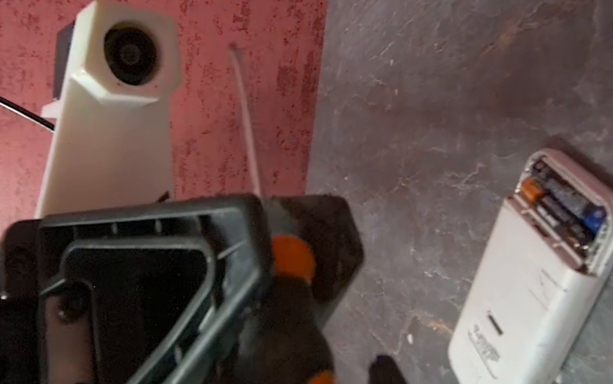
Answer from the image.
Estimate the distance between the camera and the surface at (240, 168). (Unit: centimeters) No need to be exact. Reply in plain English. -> Its depth is about 71cm.
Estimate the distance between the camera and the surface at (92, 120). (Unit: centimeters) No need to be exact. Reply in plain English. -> Its depth is about 16cm.
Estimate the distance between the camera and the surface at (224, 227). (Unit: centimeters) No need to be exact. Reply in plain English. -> Its depth is about 10cm.
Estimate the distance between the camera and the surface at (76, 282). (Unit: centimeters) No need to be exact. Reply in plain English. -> Its depth is about 13cm.
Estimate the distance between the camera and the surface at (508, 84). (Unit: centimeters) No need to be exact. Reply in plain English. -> Its depth is about 27cm.
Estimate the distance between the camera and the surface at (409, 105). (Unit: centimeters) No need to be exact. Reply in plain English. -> Its depth is about 39cm.
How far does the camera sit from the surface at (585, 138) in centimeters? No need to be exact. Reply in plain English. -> The surface at (585, 138) sits about 22cm away.
